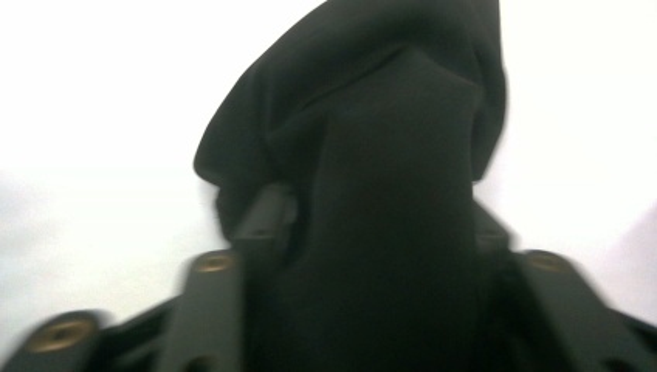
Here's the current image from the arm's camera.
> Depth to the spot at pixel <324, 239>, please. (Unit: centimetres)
7.2
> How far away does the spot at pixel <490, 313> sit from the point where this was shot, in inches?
2.6
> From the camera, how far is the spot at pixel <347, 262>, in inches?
2.7
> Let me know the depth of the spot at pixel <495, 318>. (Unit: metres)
0.066
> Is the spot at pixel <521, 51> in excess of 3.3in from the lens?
Yes
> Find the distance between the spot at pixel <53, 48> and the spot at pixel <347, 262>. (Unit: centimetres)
17.0
